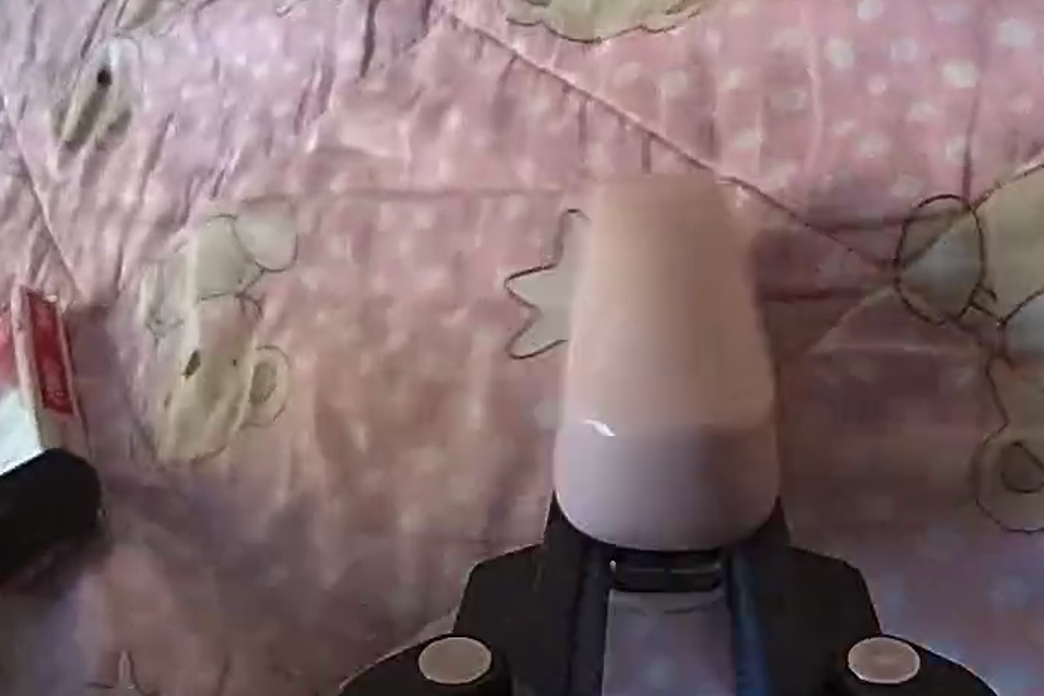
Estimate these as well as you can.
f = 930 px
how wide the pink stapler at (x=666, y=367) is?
about 24mm

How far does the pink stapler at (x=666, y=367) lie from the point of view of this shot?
about 100mm

